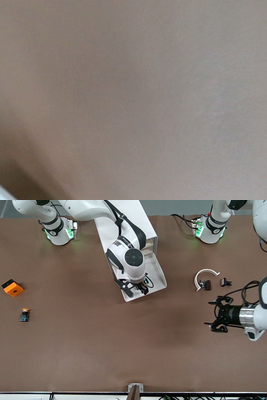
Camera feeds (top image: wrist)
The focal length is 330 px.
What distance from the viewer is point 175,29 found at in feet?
1.229

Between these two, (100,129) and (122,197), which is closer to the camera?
(100,129)

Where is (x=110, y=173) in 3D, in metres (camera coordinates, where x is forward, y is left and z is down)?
(0.505, 0.036, 0.114)

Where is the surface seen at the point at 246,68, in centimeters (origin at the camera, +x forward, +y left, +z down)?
(39.4, -12.5, -3.4)

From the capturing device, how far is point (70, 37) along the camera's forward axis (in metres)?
0.387

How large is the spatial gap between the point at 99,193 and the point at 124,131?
0.142 metres

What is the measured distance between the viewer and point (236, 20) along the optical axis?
1.199 feet

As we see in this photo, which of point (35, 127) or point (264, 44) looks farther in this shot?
point (35, 127)

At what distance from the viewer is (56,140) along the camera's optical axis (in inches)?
18.84

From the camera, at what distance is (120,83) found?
41.7 centimetres

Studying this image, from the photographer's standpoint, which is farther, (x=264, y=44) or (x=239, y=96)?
(x=239, y=96)

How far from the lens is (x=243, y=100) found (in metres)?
0.417

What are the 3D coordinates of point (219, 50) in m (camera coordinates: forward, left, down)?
(0.384, -0.092, -0.053)

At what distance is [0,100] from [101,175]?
193 millimetres

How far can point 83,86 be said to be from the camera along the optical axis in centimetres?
42.3

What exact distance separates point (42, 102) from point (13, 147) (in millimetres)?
107

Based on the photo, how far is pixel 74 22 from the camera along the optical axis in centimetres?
37.7

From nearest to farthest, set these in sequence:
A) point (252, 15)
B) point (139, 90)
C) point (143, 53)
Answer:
point (252, 15) → point (143, 53) → point (139, 90)

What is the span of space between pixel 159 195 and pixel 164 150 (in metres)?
0.096

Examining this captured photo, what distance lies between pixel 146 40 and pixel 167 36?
0.024m

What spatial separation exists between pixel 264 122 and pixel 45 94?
0.918ft

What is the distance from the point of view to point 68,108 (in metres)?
0.444

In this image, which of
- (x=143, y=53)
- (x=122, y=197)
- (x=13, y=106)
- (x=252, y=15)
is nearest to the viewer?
(x=252, y=15)
